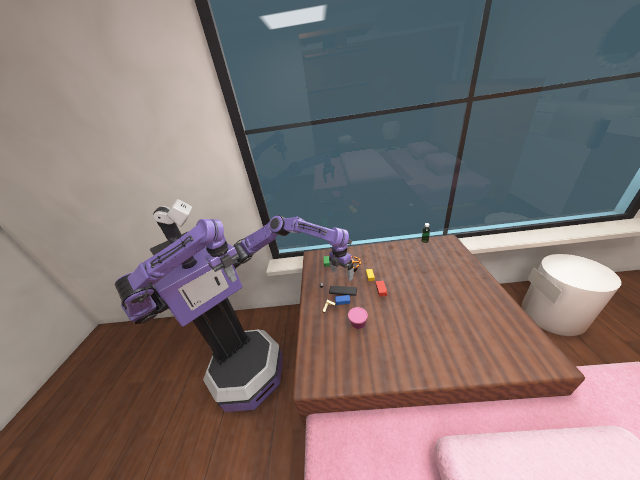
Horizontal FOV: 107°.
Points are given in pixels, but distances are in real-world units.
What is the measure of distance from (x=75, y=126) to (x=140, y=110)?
1.414 feet

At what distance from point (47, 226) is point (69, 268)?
0.42m

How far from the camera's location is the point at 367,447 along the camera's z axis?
88.2 centimetres

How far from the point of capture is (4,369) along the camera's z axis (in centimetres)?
172.5

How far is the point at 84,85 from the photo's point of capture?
131.4cm

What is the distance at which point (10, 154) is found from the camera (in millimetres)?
1508

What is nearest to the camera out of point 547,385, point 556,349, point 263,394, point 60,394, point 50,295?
point 547,385

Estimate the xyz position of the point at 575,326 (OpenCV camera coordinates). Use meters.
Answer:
(1.757, 0.595, 1.630)

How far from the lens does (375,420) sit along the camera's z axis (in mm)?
948

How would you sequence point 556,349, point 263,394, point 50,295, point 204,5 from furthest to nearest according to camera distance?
point 50,295, point 263,394, point 204,5, point 556,349

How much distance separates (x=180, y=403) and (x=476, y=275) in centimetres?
212.1

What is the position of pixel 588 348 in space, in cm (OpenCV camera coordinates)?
(183.2, 74.0, 161.7)

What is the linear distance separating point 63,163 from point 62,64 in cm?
59.9

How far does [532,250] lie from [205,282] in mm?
2470

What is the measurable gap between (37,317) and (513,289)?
13.265ft

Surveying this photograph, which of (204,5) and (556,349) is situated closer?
(556,349)

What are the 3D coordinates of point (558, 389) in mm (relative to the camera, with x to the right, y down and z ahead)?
(910, 570, 904)

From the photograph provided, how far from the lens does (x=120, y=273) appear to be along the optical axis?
2.06 m

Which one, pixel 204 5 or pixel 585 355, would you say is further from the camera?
pixel 585 355

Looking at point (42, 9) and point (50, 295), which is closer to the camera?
point (42, 9)

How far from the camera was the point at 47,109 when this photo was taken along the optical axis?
1.38 m

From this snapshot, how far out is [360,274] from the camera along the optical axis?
1.48 m

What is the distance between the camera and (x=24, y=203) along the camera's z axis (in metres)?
1.69
